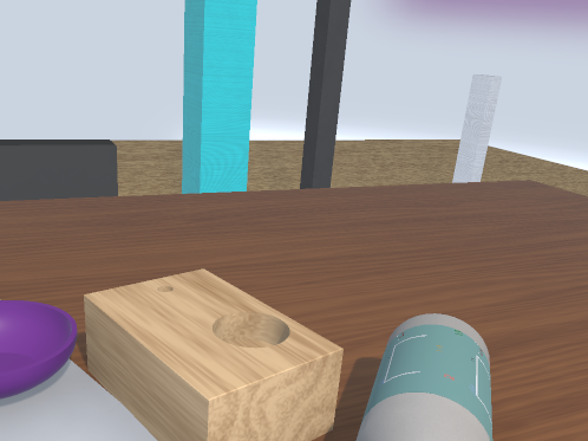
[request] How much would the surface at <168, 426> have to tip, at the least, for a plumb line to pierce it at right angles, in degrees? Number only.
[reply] 90
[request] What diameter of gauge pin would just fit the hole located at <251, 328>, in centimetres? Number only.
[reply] 4.1
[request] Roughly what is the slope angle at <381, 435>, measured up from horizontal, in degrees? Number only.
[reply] 52
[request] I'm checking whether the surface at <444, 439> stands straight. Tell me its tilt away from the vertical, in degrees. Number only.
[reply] 58
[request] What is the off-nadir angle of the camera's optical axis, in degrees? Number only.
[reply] 74
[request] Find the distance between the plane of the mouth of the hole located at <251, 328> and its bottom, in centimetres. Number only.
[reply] 1.7
